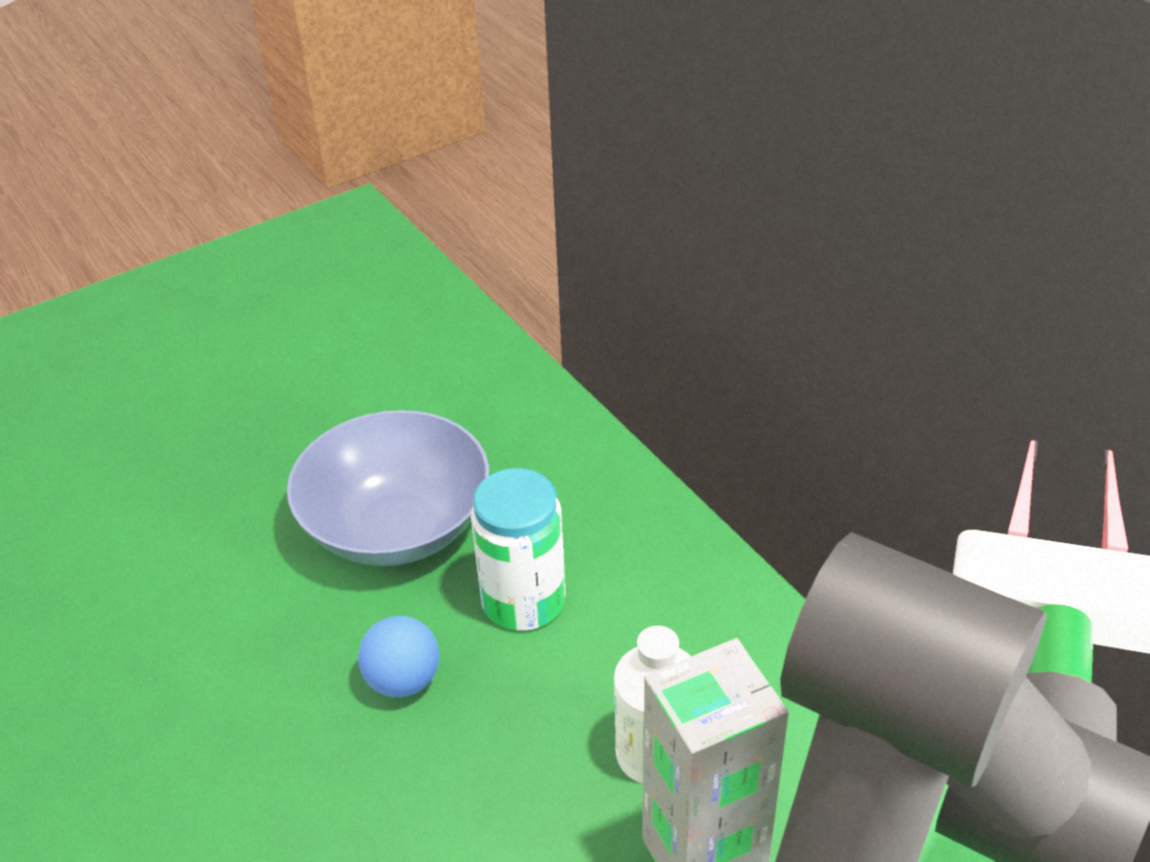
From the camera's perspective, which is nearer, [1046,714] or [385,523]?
[1046,714]

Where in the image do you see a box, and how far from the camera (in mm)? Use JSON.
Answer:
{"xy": [711, 759], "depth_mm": 855}

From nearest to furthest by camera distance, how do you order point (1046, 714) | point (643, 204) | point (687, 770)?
point (1046, 714)
point (687, 770)
point (643, 204)

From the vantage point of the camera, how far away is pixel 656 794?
94.7 cm

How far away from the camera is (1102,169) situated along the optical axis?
108.0 cm

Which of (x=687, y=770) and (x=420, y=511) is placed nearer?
(x=687, y=770)

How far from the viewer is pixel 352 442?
51.04 inches

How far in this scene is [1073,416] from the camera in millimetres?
1220

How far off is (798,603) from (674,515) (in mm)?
152

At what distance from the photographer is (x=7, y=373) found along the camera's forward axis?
146.1 centimetres

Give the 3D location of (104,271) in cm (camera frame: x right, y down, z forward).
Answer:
(-108.2, -36.7, 308.4)

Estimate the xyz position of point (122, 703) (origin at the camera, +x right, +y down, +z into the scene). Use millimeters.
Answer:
(-383, 231, 1134)

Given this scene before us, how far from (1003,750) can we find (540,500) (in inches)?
18.59

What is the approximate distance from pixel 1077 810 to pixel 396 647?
1.758ft

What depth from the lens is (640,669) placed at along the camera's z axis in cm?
99.4

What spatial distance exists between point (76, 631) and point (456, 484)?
366 mm

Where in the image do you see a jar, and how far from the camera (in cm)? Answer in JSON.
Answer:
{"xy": [518, 549], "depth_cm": 109.9}

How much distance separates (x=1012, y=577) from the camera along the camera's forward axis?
0.953 meters

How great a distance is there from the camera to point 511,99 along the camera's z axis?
3609 mm
